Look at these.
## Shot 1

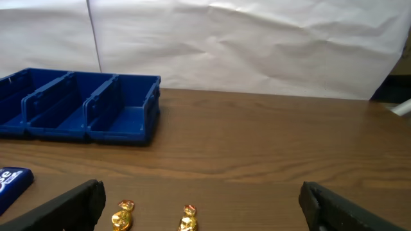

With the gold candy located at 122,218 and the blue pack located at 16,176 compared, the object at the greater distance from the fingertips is the blue pack.
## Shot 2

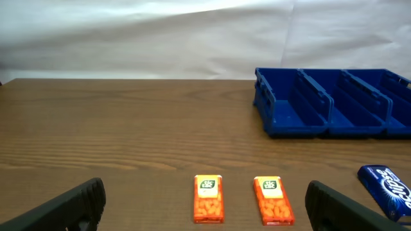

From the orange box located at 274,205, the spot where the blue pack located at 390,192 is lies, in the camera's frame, 14.8 cm to the right, 1.6 cm up and 0.3 cm forward.
